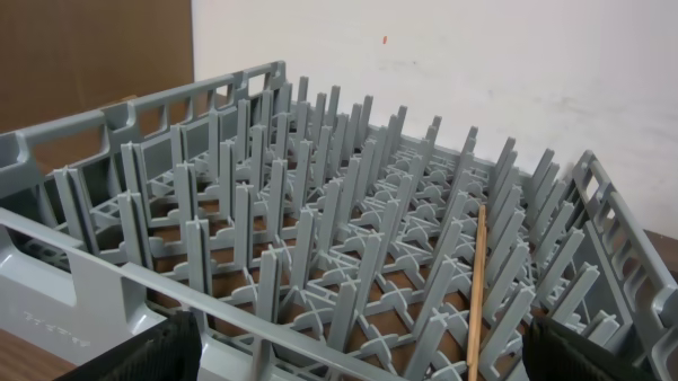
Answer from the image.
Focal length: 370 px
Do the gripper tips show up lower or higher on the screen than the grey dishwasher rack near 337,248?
Lower.
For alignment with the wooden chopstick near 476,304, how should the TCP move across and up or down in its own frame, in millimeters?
Right by 98 mm and down by 147 mm.
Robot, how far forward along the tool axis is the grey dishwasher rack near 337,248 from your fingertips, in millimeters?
~234 mm.
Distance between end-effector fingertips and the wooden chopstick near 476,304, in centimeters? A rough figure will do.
~25 cm.
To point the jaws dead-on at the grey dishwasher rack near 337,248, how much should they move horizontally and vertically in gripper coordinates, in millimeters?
Left by 25 mm and down by 127 mm.
